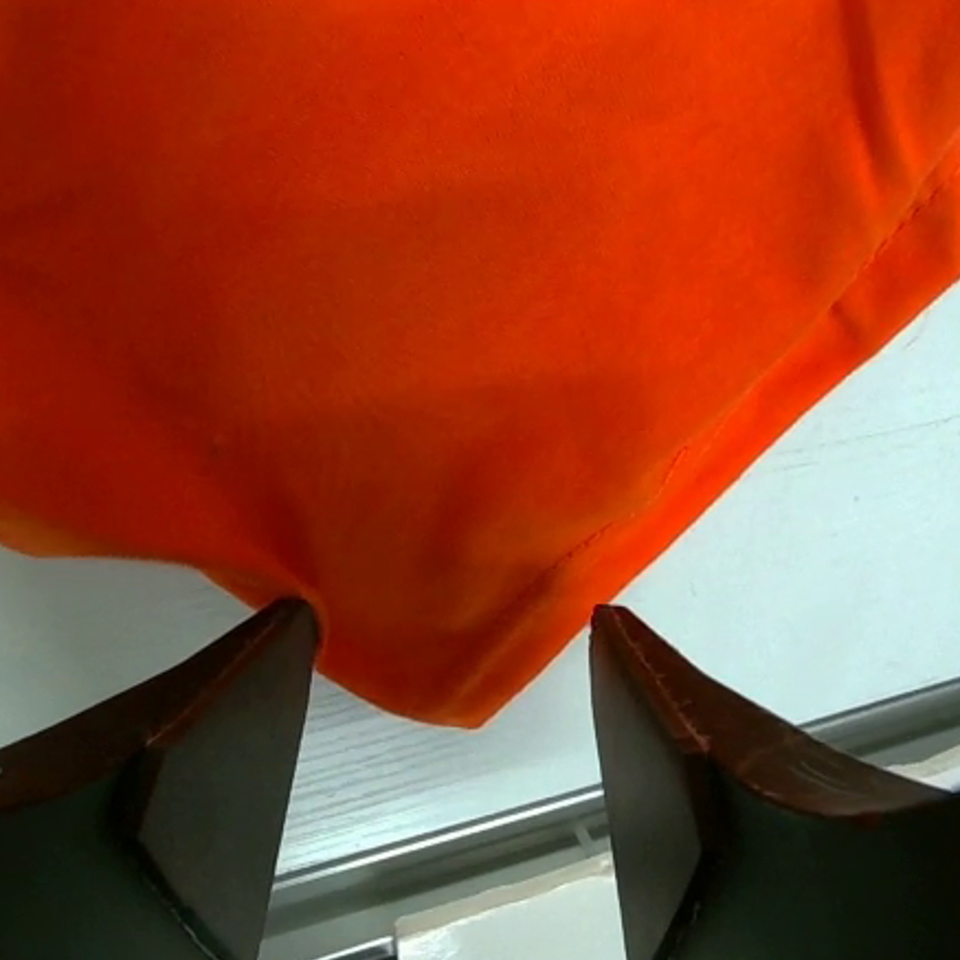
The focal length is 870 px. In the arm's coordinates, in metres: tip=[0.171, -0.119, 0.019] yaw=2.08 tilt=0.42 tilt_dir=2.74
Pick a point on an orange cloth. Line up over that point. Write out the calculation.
Orange cloth: pixel (389, 306)
Spot straight below the gripper: (430, 586)
Error right in the picture ≈ -0.003 m
Error up in the picture ≈ 0.052 m
Picture right, in the arm's axes = (cos(yaw), sin(yaw)) = (cos(2.08), sin(2.08)) = (-0.487, 0.873)
Picture up, in the arm's axes = (-sin(yaw), cos(yaw)) = (-0.873, -0.487)
Move = error right · picture right + error up · picture up = -0.003 · (-0.487, 0.873) + 0.052 · (-0.873, -0.487) = (-0.044, -0.028) m
New position = tip + move = (0.171, -0.119) + (-0.044, -0.028) = (0.127, -0.147) m
Distance to move = √((-0.044)² + (-0.028)²) = 0.052 m
Lined up before moving (within 0.02 m)? 0.052 ≥ 0.02, so no
